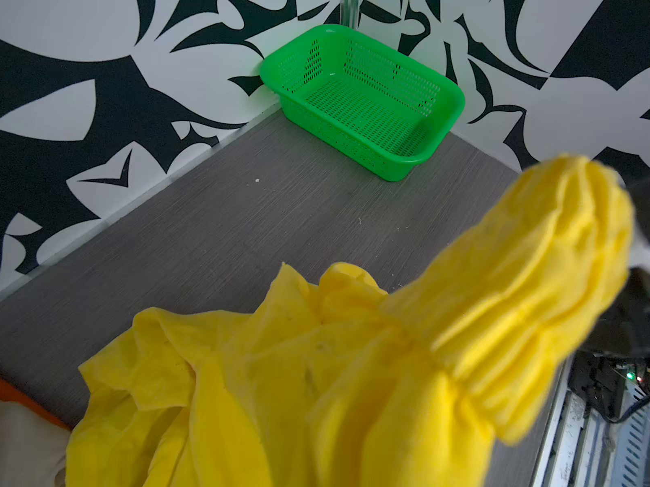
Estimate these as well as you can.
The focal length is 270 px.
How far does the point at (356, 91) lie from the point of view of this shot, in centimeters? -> 65.7 cm
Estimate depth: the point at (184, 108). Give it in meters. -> 0.520 m
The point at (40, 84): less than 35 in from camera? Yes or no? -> yes
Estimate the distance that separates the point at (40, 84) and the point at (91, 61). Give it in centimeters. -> 6.3 cm
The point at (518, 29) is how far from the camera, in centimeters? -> 45.3 cm
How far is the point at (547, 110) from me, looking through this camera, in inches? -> 19.6 in
